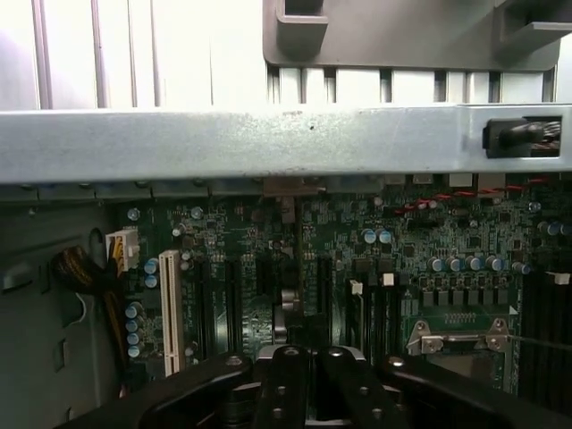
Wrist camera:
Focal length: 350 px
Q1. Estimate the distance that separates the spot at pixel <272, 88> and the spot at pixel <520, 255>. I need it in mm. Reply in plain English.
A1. The distance from the spot at pixel <272, 88> to the spot at pixel <520, 255> is 209 mm.

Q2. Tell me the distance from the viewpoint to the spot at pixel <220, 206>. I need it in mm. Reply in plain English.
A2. The spot at pixel <220, 206> lies at roughly 234 mm from the camera.

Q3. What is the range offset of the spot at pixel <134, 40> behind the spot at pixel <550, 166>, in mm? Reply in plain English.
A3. Subtracting the depth of the spot at pixel <550, 166> from that of the spot at pixel <134, 40> gives 153 mm.

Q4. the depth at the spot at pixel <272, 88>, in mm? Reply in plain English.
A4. The spot at pixel <272, 88> sits 248 mm from the camera.

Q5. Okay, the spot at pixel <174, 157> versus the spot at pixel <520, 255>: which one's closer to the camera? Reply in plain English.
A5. The nearer to the camera, of the spot at pixel <174, 157> and the spot at pixel <520, 255>, is the spot at pixel <174, 157>.

